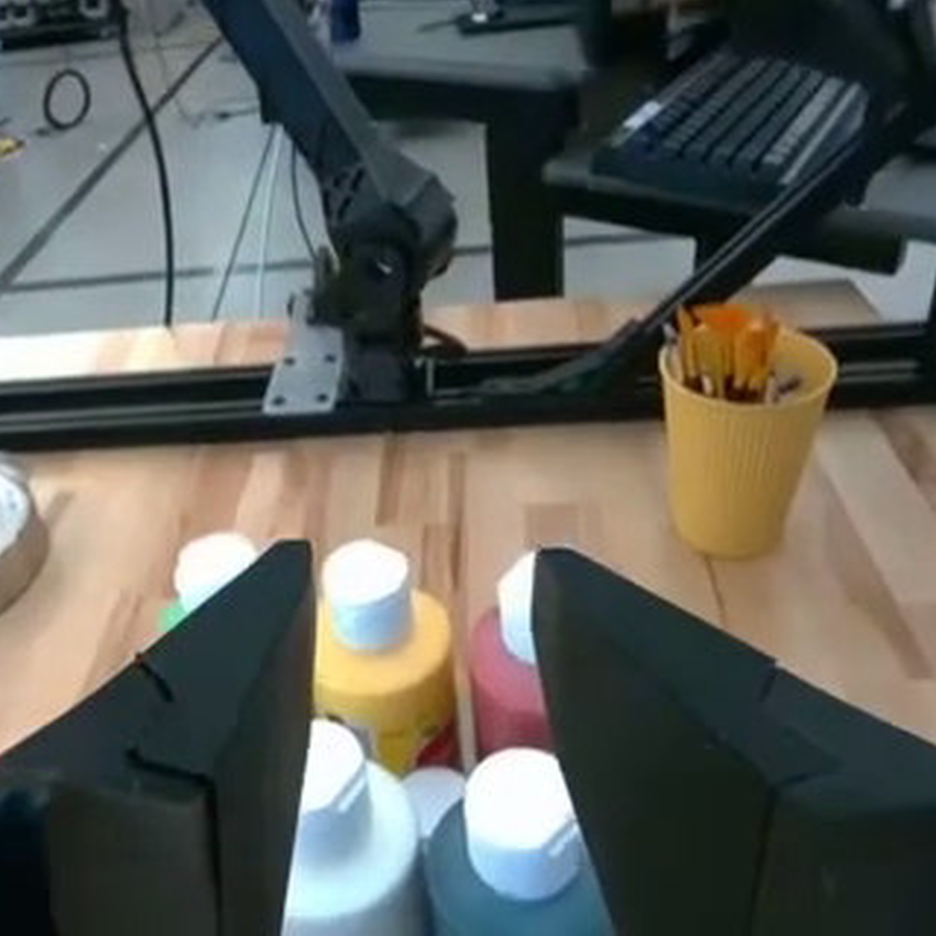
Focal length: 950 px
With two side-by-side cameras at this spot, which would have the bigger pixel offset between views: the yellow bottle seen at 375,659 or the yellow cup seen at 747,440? the yellow bottle
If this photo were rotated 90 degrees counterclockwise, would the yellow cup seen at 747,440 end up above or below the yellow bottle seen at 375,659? above
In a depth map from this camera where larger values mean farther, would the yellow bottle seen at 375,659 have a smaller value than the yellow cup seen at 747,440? yes
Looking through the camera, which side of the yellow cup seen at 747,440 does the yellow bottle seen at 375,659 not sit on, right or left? right
